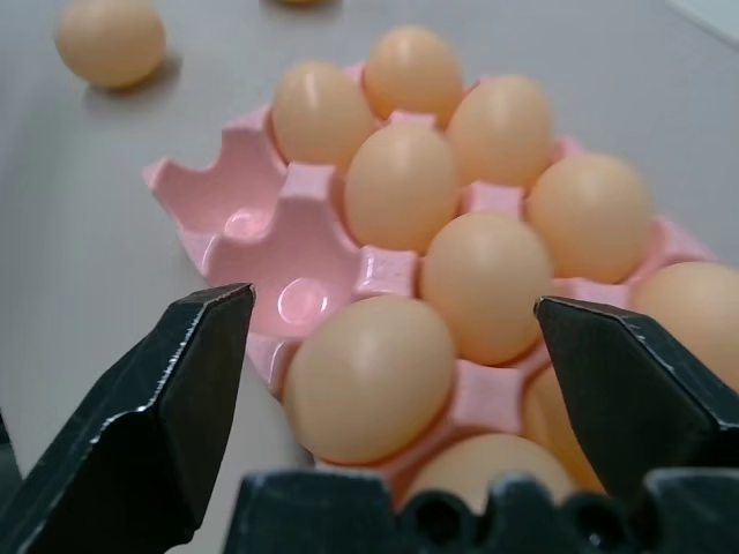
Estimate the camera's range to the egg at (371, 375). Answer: about 10.6 centimetres
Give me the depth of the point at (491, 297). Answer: about 12.1 centimetres
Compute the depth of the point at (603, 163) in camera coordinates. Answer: about 13.9 centimetres
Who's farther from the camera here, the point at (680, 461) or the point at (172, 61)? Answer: the point at (172, 61)
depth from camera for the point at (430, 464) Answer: about 10.6 centimetres
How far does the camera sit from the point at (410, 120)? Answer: about 17.2 centimetres
